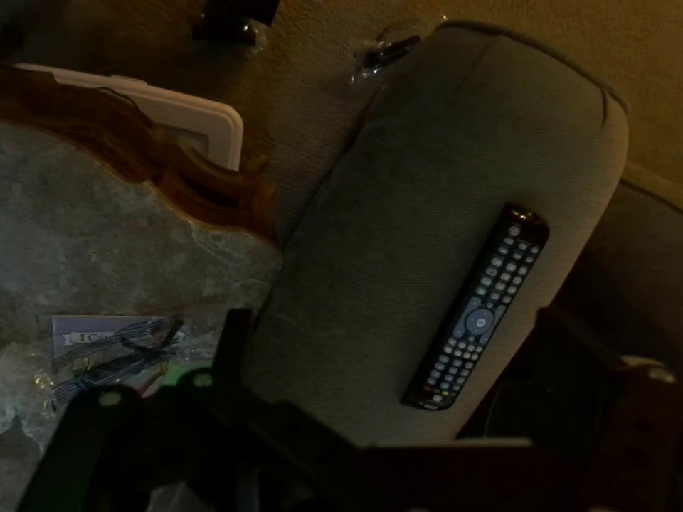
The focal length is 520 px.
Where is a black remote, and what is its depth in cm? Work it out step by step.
Pixel: (517, 239)
Opposite edges: (423, 408), (532, 213)
Size in pixels = √((532 - 423)² + (408 - 213)²) = 223 px
Actual size ≈ 20.6 cm
Depth = focal length × actual size / size in pixels = 520 × 20.6 / 223 = 48.0 cm
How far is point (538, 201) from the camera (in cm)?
45.7
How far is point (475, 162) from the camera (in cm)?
44.8
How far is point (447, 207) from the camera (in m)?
0.46
